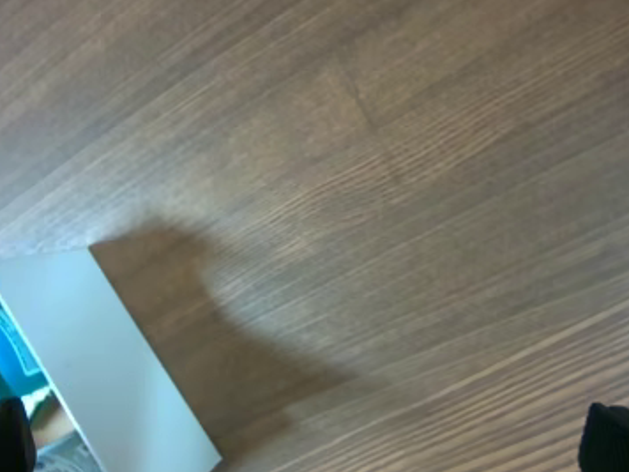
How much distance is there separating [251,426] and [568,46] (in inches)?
12.74

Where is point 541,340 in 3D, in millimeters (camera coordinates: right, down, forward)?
(140, 64, 353)

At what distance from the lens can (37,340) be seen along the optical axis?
0.335 meters

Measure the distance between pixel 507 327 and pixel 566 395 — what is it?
0.174 feet

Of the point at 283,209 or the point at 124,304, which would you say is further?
the point at 124,304

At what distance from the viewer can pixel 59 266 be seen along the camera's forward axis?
395mm

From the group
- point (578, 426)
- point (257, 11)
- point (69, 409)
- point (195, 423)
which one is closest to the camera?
point (69, 409)

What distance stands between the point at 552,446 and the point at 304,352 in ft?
0.546

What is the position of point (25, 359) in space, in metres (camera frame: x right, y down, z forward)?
(-0.169, 0.072, 0.340)

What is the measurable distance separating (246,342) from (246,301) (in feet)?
0.094

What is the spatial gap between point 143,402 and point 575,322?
28.0cm

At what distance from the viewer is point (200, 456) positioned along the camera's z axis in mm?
399

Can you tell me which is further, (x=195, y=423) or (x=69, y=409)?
(x=195, y=423)

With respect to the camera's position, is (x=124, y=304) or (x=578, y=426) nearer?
(x=578, y=426)

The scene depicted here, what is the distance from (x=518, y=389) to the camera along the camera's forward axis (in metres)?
0.359

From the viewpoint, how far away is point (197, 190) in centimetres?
40.6

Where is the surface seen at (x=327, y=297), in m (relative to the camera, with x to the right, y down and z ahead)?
(0.009, 0.041, 0.387)

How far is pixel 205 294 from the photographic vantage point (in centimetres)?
41.0

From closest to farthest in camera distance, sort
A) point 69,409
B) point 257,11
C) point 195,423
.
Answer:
point 69,409, point 257,11, point 195,423

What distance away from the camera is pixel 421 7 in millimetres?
357

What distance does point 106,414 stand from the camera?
1.140 feet

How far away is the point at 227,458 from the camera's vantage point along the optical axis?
0.415 m

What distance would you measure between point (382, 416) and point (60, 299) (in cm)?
22.4
